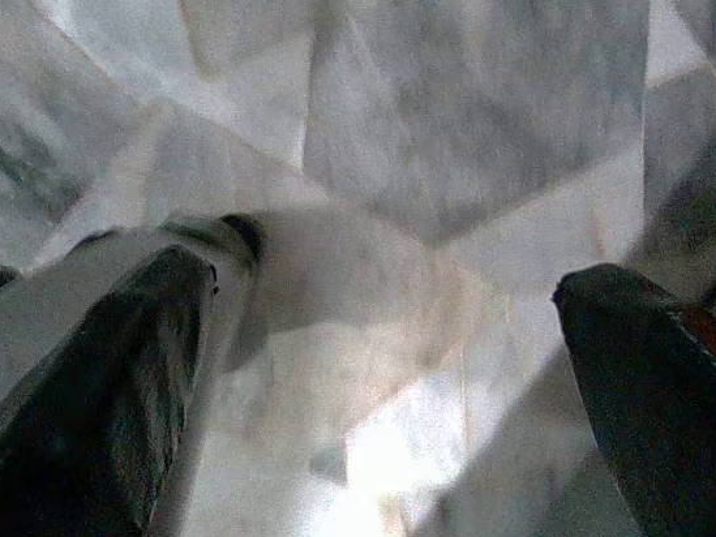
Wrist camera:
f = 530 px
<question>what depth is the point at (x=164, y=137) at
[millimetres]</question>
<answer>It's about 592 mm away.</answer>
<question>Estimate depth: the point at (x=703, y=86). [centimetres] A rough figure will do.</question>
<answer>It's roughly 74 cm from the lens.</answer>
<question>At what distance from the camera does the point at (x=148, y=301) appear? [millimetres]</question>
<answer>Roughly 75 mm.</answer>
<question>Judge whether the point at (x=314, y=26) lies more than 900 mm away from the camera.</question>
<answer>No.</answer>
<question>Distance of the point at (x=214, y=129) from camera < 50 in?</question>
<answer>Yes.</answer>
